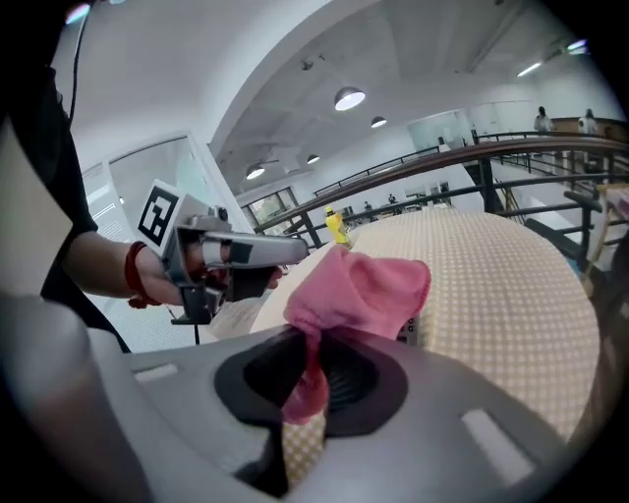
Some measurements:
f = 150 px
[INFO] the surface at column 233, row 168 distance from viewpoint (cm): 463
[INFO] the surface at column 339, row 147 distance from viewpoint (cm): 627
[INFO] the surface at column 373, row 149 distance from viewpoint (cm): 588
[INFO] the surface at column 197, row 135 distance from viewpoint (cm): 133
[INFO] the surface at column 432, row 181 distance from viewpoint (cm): 494
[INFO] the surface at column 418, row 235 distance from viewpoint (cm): 54
